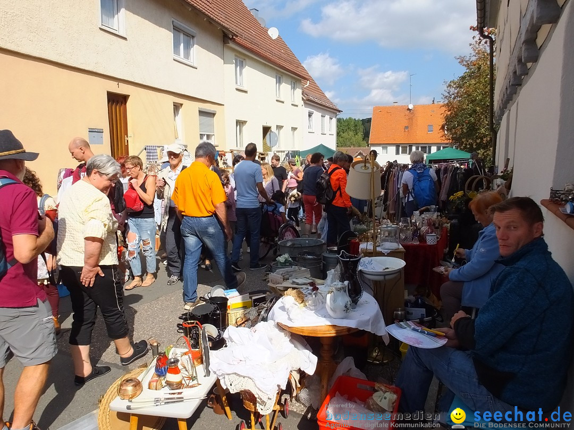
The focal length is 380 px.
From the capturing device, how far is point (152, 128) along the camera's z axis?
1063cm

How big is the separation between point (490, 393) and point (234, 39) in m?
14.7

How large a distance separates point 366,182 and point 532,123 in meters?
1.83

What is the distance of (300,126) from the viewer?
2197 cm

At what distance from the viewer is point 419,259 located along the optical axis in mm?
4746

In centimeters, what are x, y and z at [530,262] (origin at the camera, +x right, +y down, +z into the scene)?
(127, 25, 196)

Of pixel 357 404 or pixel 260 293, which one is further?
pixel 260 293

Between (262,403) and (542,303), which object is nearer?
(542,303)

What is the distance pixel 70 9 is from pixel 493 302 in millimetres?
9397

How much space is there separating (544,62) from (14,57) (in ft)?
26.9

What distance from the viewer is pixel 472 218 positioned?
600 cm

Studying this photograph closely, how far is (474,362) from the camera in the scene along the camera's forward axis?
219 cm

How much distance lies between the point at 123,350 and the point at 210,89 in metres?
11.6

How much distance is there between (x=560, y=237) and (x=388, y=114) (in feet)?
165

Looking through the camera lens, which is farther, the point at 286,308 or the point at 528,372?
the point at 286,308

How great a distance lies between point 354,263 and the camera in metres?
3.12

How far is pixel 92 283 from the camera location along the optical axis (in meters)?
3.15

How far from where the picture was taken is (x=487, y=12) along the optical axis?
12.0 meters

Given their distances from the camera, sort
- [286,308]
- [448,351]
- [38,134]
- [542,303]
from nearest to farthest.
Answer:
[542,303], [448,351], [286,308], [38,134]

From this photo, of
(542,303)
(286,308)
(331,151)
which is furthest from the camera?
(331,151)

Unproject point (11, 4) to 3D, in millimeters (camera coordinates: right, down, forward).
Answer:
(-4893, -3742, 6695)

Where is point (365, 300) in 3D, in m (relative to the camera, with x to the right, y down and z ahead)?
(0.64, 0.70, 3.08)

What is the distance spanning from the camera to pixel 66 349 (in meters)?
3.88
